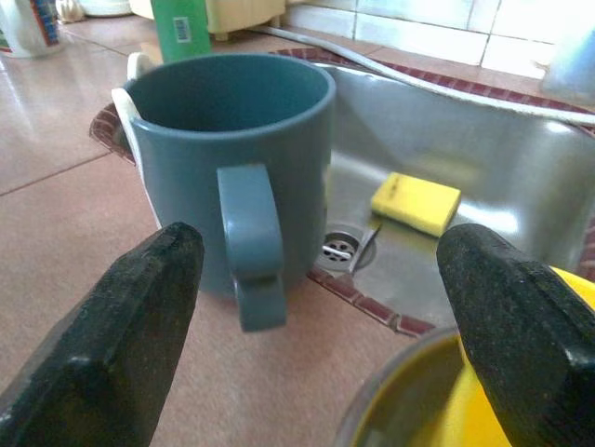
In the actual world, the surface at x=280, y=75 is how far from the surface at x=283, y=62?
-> 0.6 cm.
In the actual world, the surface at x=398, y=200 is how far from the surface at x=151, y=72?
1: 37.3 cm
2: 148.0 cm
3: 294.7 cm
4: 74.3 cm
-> 1: 37.3 cm
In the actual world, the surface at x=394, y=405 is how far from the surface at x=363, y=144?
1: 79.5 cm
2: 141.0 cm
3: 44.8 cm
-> 3: 44.8 cm
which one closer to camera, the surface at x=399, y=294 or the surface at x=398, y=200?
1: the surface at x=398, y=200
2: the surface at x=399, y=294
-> 2: the surface at x=399, y=294
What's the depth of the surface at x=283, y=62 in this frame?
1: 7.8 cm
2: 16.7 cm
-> 2: 16.7 cm
